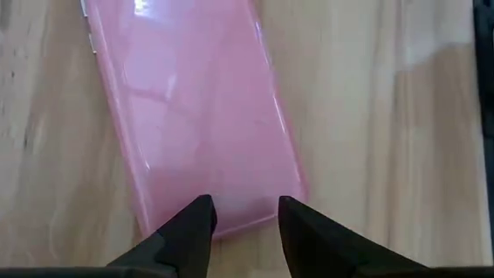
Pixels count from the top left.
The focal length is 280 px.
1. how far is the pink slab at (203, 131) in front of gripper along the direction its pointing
1.0 cm
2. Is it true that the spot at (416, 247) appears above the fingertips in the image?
no
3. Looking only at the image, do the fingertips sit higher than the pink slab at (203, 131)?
no
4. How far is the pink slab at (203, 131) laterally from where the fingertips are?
1.7 cm to the left
